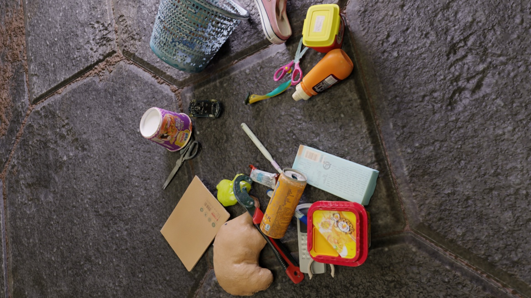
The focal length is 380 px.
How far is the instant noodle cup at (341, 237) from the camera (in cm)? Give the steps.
Edges: (338, 201), (338, 265)
True span parallel to the image plane: about 12.5 cm
Span in the image = 265 - 201 = 64 px
Depth = focal length * true span / span in the image = 380 * 12.5 / 64 = 74.2 cm
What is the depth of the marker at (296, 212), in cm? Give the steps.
Edges: (267, 190), (307, 221)
True span parallel to the image plane: about 11.3 cm
Span in the image = sqrt((307 - 267)^2 + (221 - 190)^2) = 51 px
Depth = focal length * true span / span in the image = 380 * 11.3 / 51 = 84.2 cm
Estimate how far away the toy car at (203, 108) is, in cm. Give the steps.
Edges: (188, 108), (222, 108)
True span parallel to the image plane: about 9.0 cm
Span in the image = 222 - 188 = 34 px
Depth = focal length * true span / span in the image = 380 * 9.0 / 34 = 100.6 cm
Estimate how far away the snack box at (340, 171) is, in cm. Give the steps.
Edges: (294, 161), (374, 189)
True span parallel to the image plane: about 18.0 cm
Span in the image = sqrt((374 - 294)^2 + (189 - 161)^2) = 85 px
Depth = focal length * true span / span in the image = 380 * 18.0 / 85 = 80.5 cm
